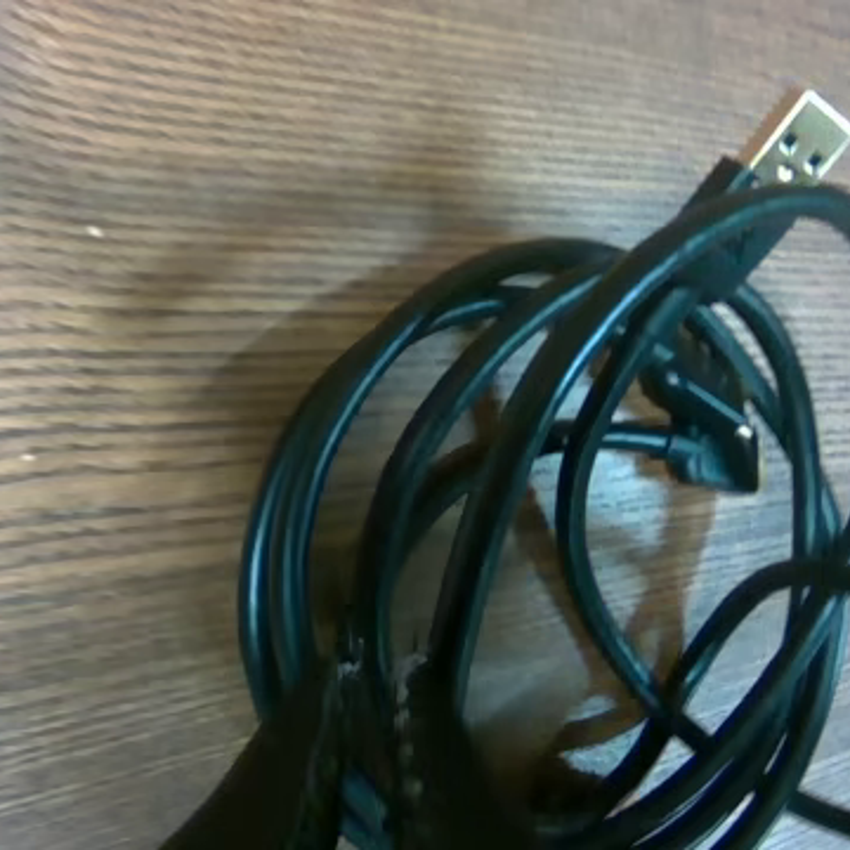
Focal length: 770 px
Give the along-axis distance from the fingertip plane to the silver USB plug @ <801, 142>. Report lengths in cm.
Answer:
6.2 centimeters.
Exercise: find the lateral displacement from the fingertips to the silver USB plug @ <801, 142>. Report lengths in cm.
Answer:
7.1 centimeters to the right.
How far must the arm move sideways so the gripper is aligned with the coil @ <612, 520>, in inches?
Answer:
1.9 inches to the right.
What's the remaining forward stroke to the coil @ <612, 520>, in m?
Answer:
0.063 meters.
